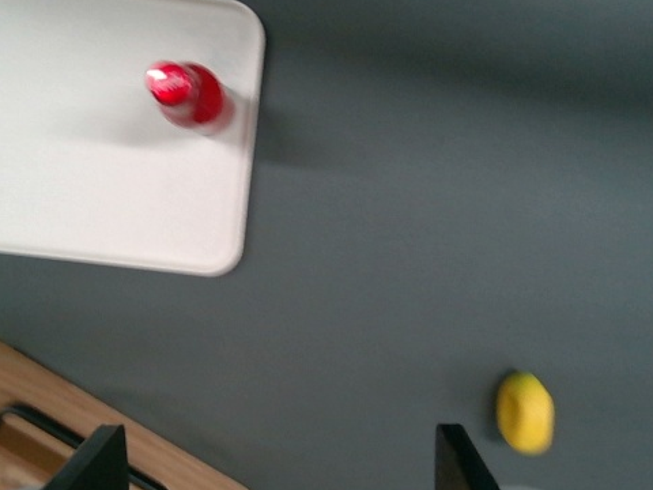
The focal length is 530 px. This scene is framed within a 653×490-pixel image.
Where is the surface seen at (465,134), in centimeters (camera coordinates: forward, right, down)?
(54.5, 14.3, -11.4)

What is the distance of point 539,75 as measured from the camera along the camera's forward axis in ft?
1.78

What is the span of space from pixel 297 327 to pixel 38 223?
284 millimetres

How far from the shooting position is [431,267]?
0.56 metres

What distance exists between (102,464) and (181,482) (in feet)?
1.48

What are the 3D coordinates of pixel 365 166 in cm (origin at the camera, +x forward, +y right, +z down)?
(54.1, 3.9, -8.0)

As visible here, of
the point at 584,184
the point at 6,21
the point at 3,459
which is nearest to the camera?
the point at 3,459

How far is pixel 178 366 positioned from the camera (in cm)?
55.5

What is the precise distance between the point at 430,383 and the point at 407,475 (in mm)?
116

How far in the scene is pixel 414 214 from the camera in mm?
554

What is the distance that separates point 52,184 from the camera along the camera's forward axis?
512 millimetres

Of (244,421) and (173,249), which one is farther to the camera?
(244,421)

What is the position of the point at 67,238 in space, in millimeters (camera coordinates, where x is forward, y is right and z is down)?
(521, -263, -6)

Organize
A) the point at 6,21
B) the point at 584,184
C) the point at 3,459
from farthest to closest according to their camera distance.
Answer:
the point at 584,184
the point at 6,21
the point at 3,459

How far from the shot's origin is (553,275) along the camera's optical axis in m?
0.58

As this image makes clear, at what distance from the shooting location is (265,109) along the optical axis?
52.2 centimetres

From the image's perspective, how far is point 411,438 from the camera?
595 mm

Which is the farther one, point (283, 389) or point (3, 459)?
point (283, 389)

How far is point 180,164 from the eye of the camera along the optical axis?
0.52 m

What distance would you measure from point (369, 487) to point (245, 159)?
1.299 ft

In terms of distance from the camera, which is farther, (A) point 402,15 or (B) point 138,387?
(B) point 138,387

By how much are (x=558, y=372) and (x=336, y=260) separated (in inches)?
11.30

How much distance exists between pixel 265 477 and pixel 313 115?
0.40 m
